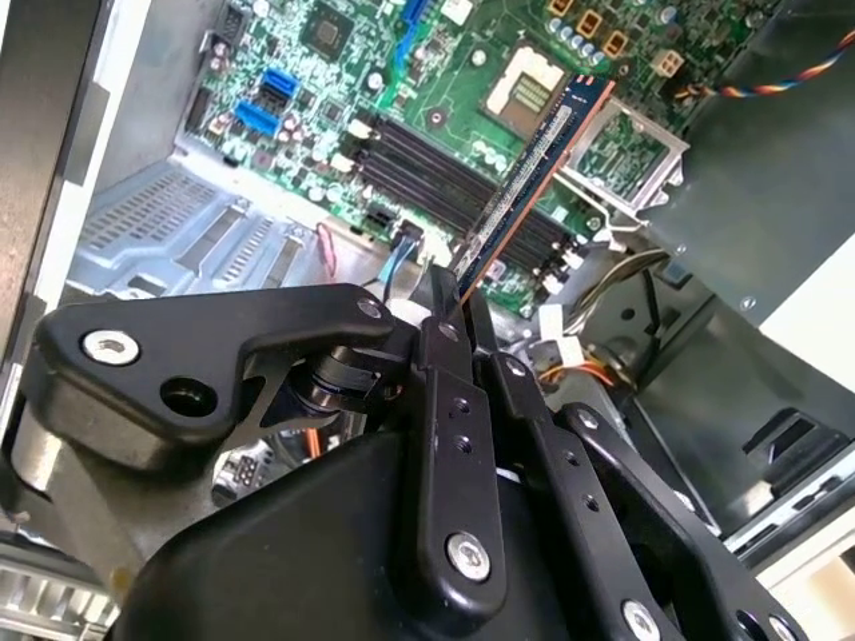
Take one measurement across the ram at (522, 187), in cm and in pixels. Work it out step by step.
Actual size: about 6.3 cm
Edge pixels: (459, 282), (596, 78)
Size in the image = sqrt((596 - 459)^2 + (282 - 78)^2) = 246 px
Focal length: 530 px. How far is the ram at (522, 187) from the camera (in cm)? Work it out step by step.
Depth = focal length * actual size / size in the image = 530 * 6.3 / 246 = 13.6 cm
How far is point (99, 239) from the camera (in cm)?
21.2
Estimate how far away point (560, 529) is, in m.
0.077
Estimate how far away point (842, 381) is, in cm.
22.4
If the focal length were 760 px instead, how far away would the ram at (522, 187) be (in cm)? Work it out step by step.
Depth = focal length * actual size / size in the image = 760 * 6.3 / 246 = 19.5 cm
